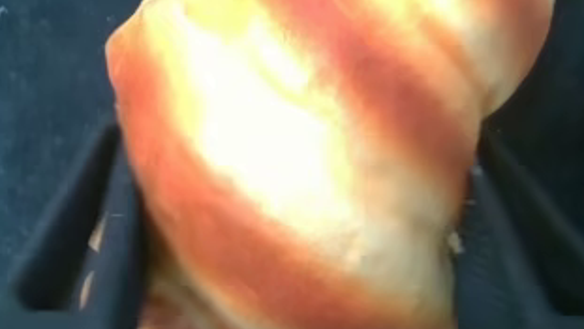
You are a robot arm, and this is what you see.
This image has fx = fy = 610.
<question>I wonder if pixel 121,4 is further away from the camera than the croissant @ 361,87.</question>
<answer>Yes.</answer>
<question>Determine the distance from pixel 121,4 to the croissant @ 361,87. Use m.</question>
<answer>Just about 0.059 m.</answer>
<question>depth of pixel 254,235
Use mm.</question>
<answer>Maybe 99 mm.</answer>
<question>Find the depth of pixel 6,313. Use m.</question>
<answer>0.084 m or so.</answer>
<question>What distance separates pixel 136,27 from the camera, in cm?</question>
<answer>I'd estimate 10.6 cm.</answer>
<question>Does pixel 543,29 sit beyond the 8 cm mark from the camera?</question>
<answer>Yes.</answer>
